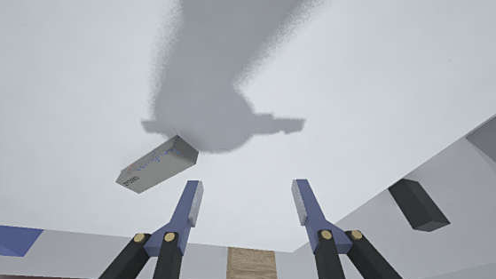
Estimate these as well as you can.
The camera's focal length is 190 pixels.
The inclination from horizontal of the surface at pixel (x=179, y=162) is 0°.
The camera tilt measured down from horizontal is 49°.
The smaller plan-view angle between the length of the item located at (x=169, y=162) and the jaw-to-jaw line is 34°.
